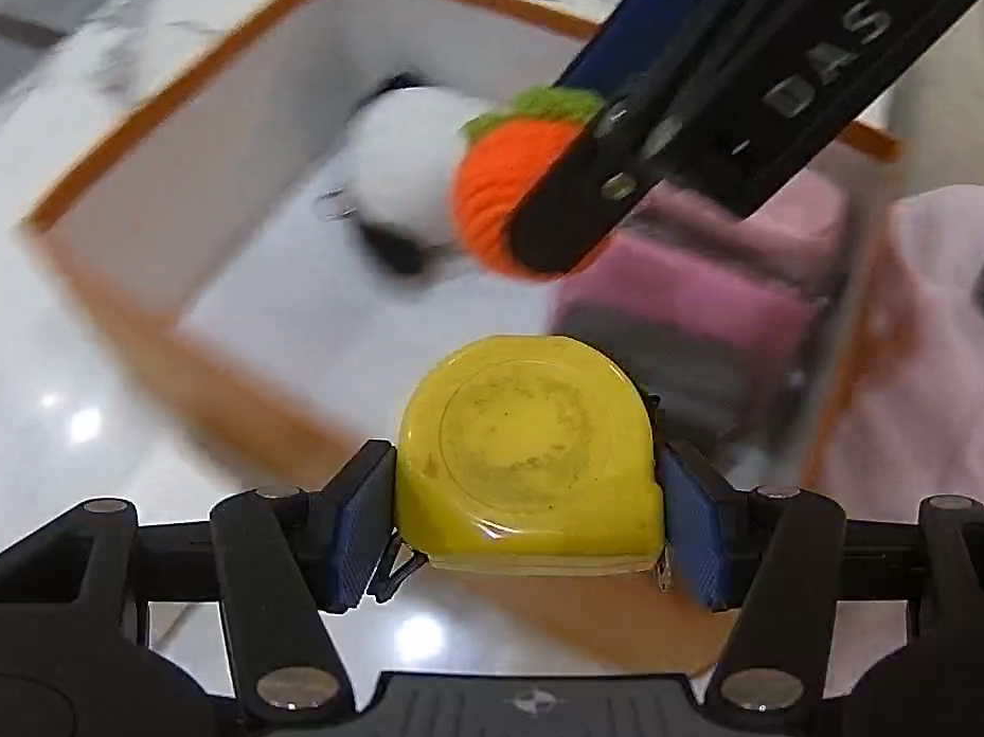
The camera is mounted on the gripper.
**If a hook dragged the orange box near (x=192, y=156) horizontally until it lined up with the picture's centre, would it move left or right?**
right

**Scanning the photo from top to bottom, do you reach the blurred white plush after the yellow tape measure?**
no

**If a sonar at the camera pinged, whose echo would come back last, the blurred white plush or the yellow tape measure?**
the blurred white plush

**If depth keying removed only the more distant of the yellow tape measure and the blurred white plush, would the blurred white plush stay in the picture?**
no

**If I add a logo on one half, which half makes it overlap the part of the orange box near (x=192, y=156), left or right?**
left

